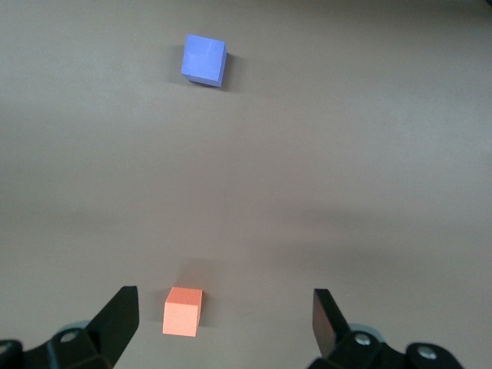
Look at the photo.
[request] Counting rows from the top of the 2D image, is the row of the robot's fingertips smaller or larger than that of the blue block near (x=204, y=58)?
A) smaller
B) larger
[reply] B) larger
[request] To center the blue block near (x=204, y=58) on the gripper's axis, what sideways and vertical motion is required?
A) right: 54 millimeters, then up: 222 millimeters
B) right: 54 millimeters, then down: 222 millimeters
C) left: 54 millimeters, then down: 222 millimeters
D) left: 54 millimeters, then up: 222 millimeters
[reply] D) left: 54 millimeters, then up: 222 millimeters
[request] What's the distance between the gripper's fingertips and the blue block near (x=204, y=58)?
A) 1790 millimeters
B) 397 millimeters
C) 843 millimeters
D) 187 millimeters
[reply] B) 397 millimeters
